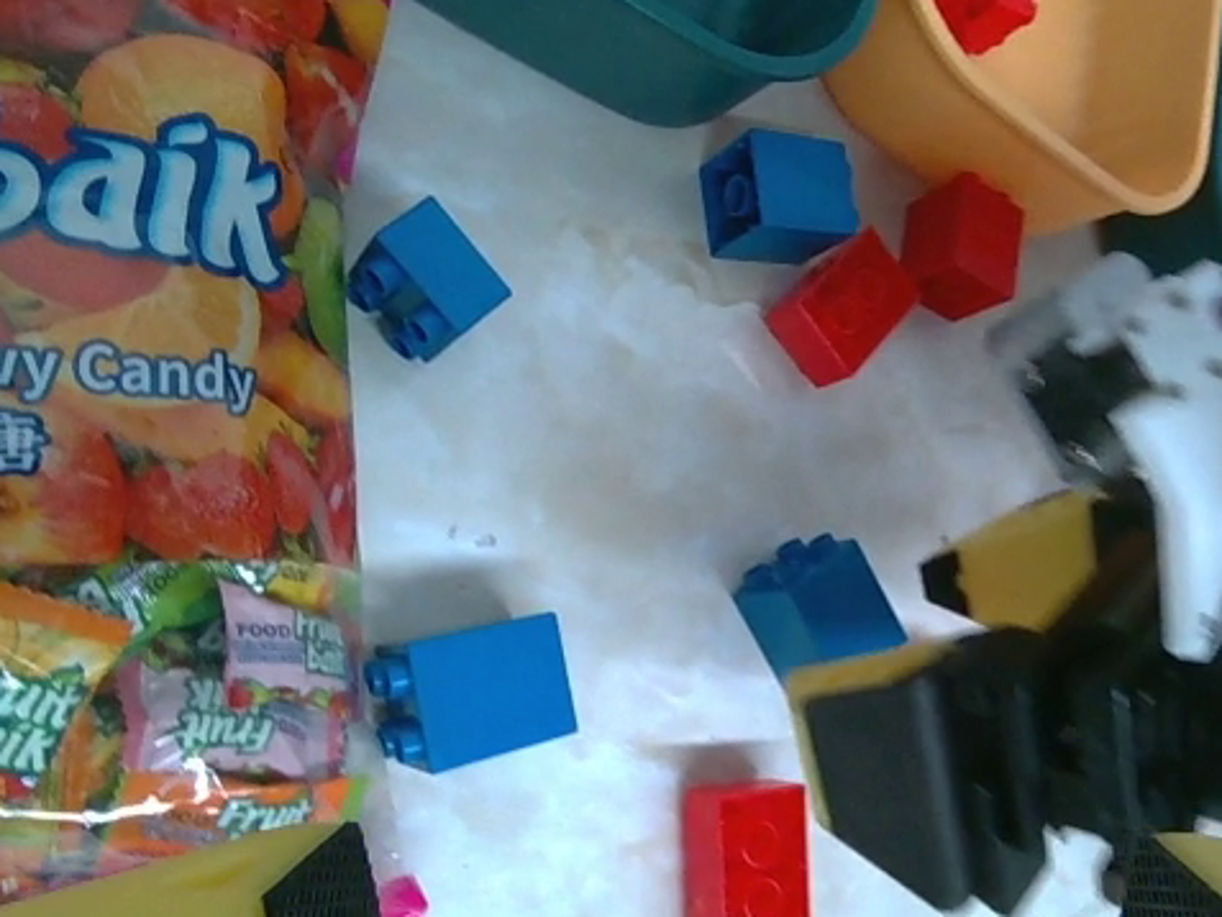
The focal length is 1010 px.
Euclidean distance the teal tray at (682, 26) to the orange tray at (1084, 116) (centimetres): 25.6
the red two-stud brick at (967, 226) width, estimated (centimetres): 4.4
the teal tray at (682, 26) or the orange tray at (1084, 116) in front: teal tray
